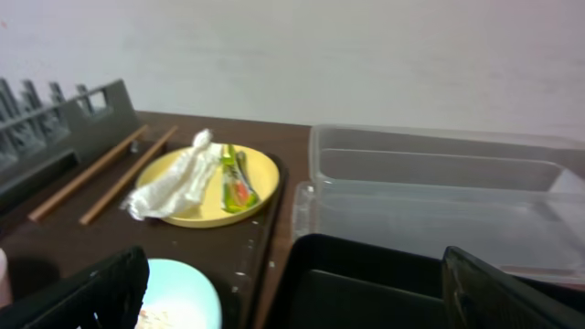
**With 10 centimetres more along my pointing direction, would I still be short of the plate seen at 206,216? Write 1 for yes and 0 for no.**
1

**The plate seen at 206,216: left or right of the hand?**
left

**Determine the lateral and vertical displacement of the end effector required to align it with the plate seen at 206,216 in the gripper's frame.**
left by 10.3 centimetres; down by 13.6 centimetres

